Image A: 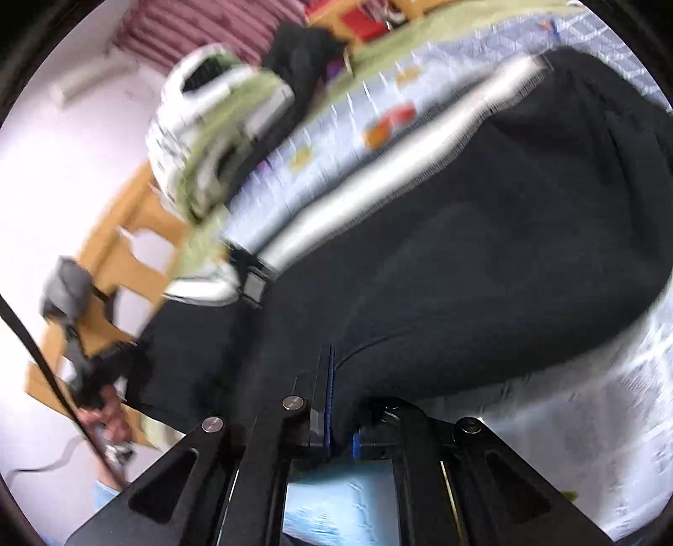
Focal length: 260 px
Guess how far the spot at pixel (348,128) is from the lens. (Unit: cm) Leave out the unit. 38.1
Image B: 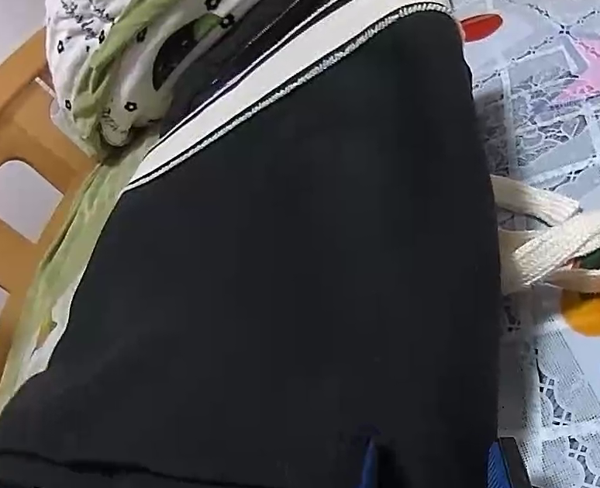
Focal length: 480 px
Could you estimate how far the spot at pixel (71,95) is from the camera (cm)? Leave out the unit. 84.5
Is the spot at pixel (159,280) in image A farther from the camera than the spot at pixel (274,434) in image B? yes
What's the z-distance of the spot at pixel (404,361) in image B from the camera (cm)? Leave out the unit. 13.4
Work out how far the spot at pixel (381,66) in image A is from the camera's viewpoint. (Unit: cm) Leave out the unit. 48.7
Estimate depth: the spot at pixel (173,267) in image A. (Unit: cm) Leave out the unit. 81.4
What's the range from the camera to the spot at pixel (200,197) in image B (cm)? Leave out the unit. 27.6
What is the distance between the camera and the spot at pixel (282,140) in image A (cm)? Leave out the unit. 58.3
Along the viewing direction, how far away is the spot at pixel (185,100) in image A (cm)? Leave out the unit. 47.4
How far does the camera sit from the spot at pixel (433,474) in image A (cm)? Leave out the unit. 4.6
